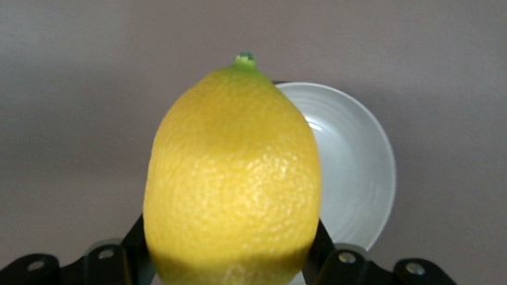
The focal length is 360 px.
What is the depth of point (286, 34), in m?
0.337
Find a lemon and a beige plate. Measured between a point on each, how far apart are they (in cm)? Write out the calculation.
Lemon: at (233, 185), depth ≈ 10.5 cm
Beige plate: at (357, 165), depth ≈ 34.7 cm
Difference across the image ≈ 11.5 cm
Depth difference = 34.7 - 10.5 = 24.2 cm
Distance = √(difference across the image² + depth difference²) = √(11.5² + 24.2²) = 26.8 cm
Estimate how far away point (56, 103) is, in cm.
30.6
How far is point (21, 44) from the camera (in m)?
0.297
